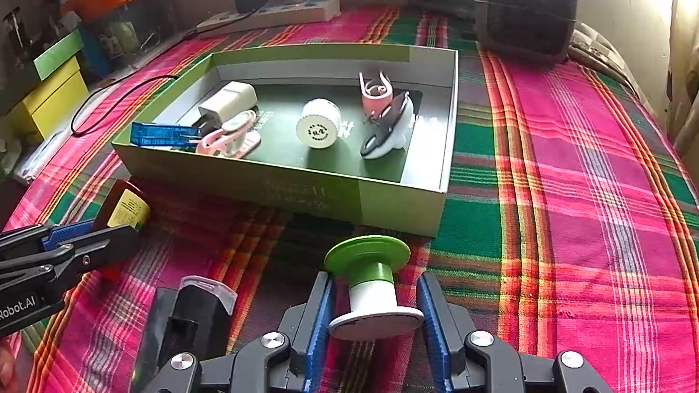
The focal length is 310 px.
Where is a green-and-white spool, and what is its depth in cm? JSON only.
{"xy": [368, 260], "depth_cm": 11.2}
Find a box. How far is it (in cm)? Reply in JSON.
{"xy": [398, 191], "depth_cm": 13.1}
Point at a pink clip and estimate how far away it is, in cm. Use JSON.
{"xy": [232, 141], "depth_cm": 18.3}
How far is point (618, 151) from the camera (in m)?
0.20
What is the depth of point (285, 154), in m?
0.20
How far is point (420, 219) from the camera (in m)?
0.14
